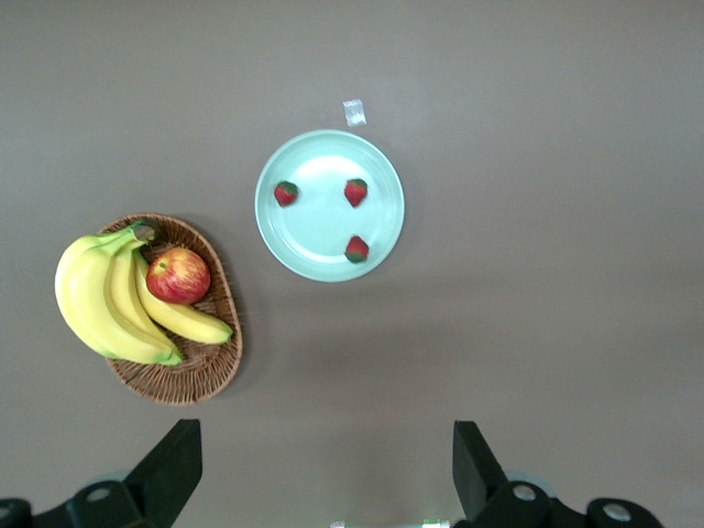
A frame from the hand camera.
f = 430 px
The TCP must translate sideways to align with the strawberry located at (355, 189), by 0.4 inches right.
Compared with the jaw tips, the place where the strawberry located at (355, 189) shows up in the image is higher.
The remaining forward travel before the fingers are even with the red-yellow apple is 14.6 inches.
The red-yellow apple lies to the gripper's left.
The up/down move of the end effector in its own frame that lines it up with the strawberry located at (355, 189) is 5.1 inches up.
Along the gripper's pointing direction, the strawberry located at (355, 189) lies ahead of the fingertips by 15.8 inches.
